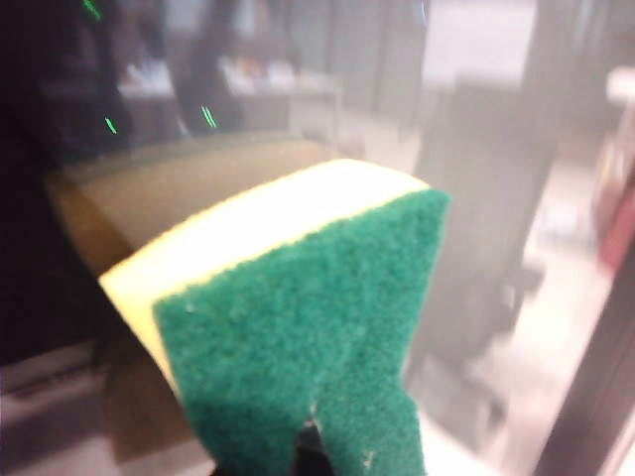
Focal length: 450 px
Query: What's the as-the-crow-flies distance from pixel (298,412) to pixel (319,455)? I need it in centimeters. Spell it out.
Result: one centimetre
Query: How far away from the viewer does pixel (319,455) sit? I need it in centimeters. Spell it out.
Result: eight centimetres
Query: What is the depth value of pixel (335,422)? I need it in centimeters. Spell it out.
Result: ten centimetres
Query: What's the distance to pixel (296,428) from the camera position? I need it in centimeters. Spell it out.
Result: nine centimetres
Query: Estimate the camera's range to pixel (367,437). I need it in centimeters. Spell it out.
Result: ten centimetres
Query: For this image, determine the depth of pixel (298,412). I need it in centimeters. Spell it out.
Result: nine centimetres
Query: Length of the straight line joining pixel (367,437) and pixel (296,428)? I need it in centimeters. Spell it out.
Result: two centimetres
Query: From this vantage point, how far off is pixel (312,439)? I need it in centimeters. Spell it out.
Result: nine centimetres
